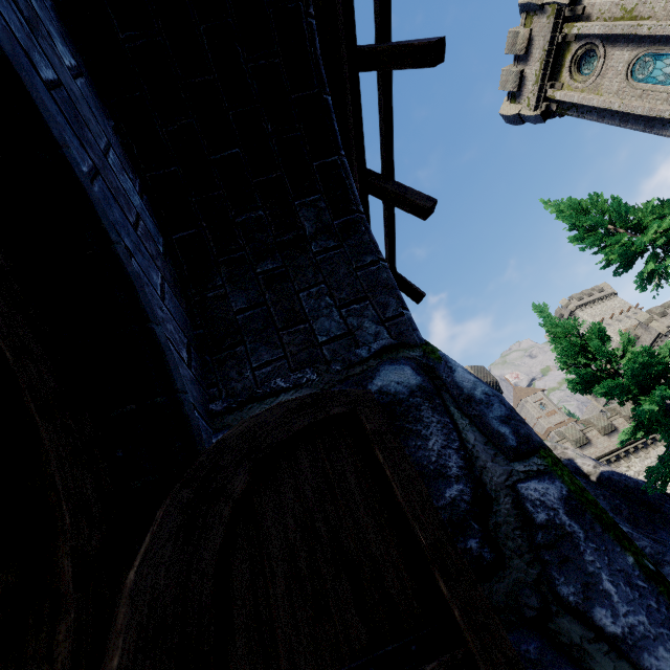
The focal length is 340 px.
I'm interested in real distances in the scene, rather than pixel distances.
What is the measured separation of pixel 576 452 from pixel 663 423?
400 centimetres

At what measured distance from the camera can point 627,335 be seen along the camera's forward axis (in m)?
14.3

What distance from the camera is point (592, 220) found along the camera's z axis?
21.8 metres

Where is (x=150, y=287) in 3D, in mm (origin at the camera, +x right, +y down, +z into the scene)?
(-714, -184, 1295)

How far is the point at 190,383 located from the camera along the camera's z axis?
53.2 inches

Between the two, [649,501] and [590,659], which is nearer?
[590,659]

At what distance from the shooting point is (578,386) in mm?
14680

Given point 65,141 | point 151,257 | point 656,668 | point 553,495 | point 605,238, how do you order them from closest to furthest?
point 65,141
point 656,668
point 553,495
point 151,257
point 605,238

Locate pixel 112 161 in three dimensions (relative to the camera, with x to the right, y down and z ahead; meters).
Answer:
(-0.92, -0.72, 1.39)

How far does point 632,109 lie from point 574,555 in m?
27.7

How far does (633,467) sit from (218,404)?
39560 millimetres

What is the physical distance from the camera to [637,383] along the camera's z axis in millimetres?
13234

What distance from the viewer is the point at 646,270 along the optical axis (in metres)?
19.3

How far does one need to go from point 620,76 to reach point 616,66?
2.17ft

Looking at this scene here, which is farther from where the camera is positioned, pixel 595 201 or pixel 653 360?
pixel 595 201

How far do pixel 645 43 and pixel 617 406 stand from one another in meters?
28.3

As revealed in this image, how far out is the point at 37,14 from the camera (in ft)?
3.79

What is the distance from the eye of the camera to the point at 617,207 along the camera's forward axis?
68.0ft

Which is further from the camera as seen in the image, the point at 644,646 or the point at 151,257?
the point at 151,257

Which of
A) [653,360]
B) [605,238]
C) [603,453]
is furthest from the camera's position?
[603,453]

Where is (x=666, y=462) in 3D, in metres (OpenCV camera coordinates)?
(11.37, 4.36, 11.49)

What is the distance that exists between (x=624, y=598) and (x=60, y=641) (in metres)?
1.26

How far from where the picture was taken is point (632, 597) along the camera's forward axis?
88 centimetres
